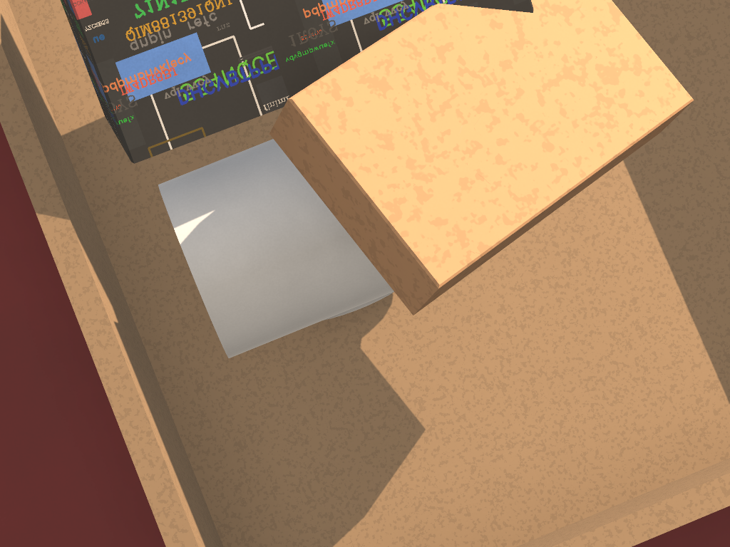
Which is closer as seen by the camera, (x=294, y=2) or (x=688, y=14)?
(x=294, y=2)

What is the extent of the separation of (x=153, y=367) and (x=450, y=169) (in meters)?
0.190

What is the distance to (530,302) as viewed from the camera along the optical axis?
757 mm

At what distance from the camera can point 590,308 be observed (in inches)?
29.80

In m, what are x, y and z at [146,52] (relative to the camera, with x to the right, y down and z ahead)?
(-0.075, -0.076, 0.623)

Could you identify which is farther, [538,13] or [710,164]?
[710,164]

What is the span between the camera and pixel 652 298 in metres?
0.758

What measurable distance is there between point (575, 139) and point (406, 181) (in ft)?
0.219

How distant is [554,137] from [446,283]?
7.0 cm

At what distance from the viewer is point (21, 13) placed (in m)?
0.773

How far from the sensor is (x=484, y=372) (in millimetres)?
753

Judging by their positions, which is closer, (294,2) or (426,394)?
(294,2)

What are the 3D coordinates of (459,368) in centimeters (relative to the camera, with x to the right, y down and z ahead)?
(3.9, 4.0, 75.3)

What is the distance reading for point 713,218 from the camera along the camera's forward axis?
0.763m

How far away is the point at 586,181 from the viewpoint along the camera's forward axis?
2.108ft

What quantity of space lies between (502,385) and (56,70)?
23.1 cm

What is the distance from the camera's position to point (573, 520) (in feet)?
2.442

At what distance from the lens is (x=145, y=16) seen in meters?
0.619

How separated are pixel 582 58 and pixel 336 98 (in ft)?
0.312

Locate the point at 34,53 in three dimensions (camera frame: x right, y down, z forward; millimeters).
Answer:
(-141, -94, 771)

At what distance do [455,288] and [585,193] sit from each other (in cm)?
6.9
